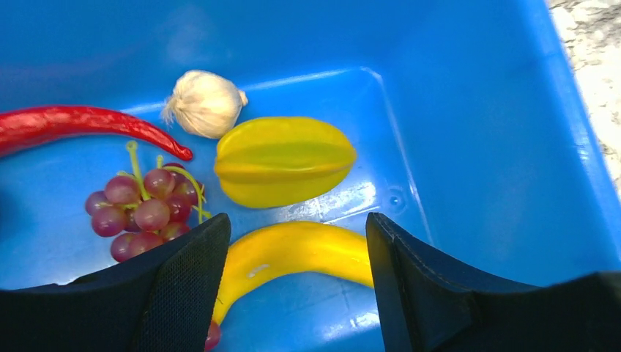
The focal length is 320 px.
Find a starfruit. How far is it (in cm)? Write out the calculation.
Location: (282, 161)
Edge pixels: (214, 166), (357, 155)
Span in the image = √((357 − 214)² + (166 − 155)²) = 143 px
Actual span ≈ 9.8 cm
Distance = focal length × actual span ÷ span in the image = 320 × 9.8 ÷ 143 = 21.9 cm
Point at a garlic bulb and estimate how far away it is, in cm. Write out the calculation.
Location: (203, 103)
Edge pixels: (172, 90), (237, 118)
Span in the image = √((237 − 172)² + (118 − 90)²) = 71 px
Actual span ≈ 4.6 cm
Distance = focal length × actual span ÷ span in the image = 320 × 4.6 ÷ 71 = 20.7 cm
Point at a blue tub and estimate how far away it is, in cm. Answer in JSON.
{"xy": [498, 147], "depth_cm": 19.8}
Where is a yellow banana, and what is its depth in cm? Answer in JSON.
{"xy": [300, 253], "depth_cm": 20.8}
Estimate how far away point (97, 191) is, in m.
0.198
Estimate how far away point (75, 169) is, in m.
0.214
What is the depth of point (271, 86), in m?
0.255
